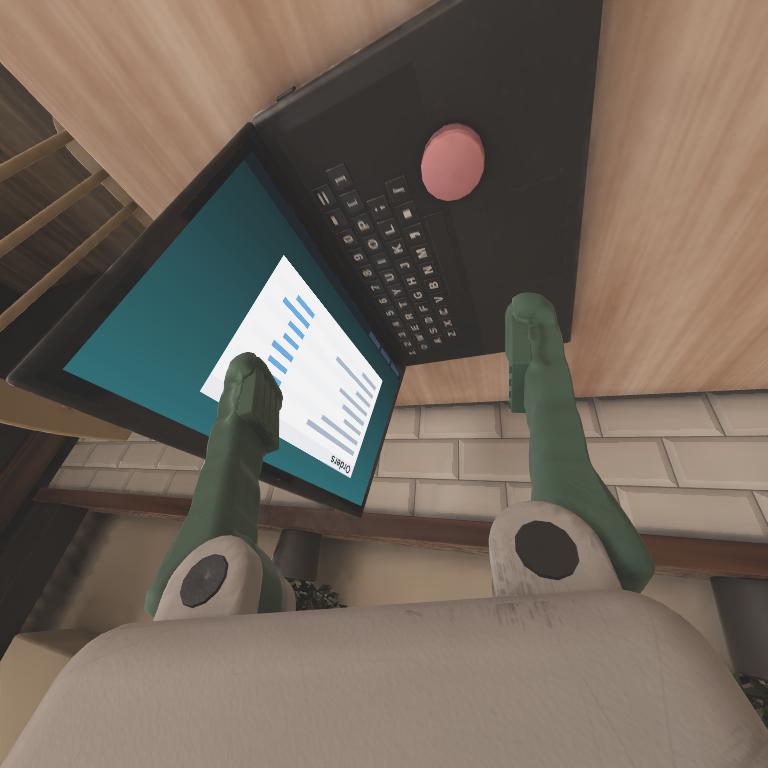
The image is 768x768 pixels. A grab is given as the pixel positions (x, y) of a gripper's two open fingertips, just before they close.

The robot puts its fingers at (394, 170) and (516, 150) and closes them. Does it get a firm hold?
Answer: Yes

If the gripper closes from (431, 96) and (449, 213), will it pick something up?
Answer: Yes

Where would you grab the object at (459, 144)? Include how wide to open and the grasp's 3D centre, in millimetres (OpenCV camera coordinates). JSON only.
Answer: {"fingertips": [[408, 165], [499, 152]], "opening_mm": 65, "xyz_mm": [50, -165, 227]}

